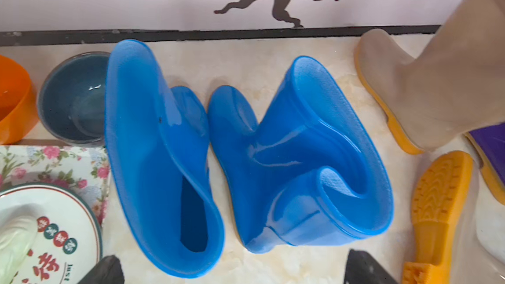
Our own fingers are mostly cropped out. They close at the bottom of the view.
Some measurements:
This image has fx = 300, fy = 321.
| lateral correction for the plate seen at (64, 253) | Left: 21.5 cm. |
| the grey-blue bowl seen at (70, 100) lateral displacement relative to the gripper | Left: 24.3 cm. |
| the grey-blue bowl along-axis distance ahead of gripper | 34.2 cm. |
| the plate observed depth | 38.2 cm. |
